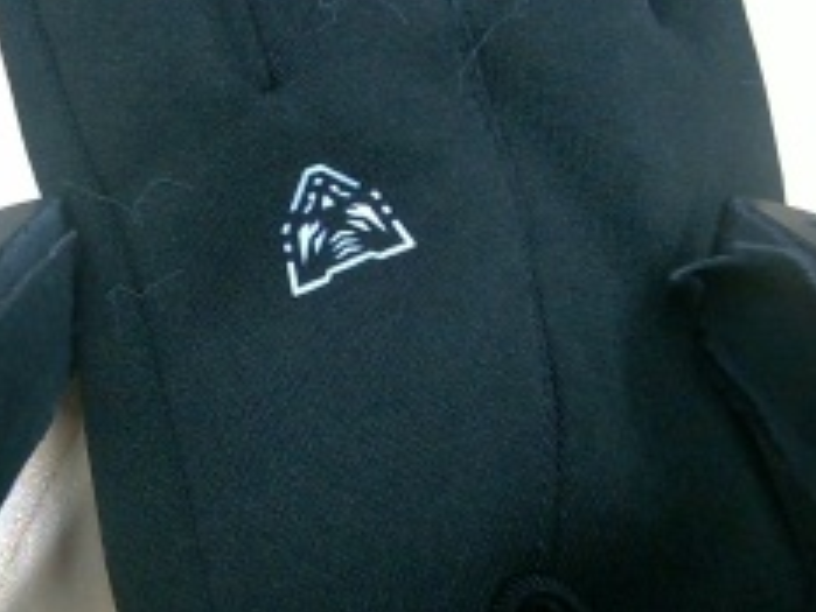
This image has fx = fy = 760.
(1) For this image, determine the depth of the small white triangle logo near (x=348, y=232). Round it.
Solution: roughly 10cm
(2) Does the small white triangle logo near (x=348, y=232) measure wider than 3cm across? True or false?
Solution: false
